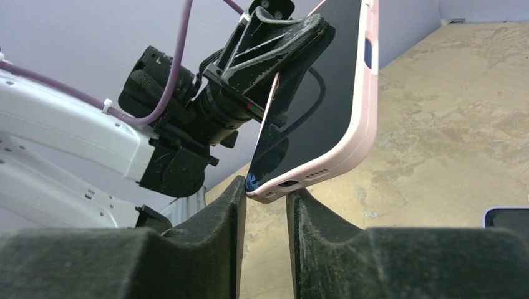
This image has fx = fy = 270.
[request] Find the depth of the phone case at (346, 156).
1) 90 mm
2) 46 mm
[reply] 1) 90 mm
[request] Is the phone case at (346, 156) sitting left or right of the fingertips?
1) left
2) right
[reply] 2) right
